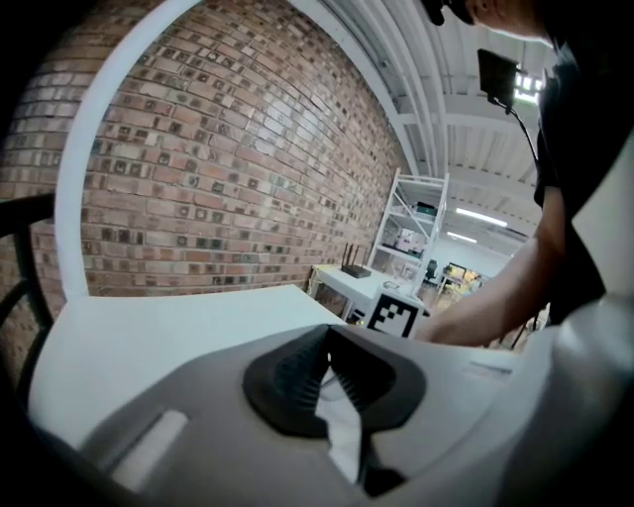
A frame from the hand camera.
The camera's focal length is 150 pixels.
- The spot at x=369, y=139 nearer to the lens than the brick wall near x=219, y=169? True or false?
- False
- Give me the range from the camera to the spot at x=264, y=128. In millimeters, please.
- Around 578 millimeters
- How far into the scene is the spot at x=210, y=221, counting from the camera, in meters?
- Around 0.570 meters
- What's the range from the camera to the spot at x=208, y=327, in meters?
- Around 0.297 meters
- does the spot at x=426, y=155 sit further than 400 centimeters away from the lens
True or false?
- False
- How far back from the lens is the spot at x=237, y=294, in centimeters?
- Around 47.3 centimeters
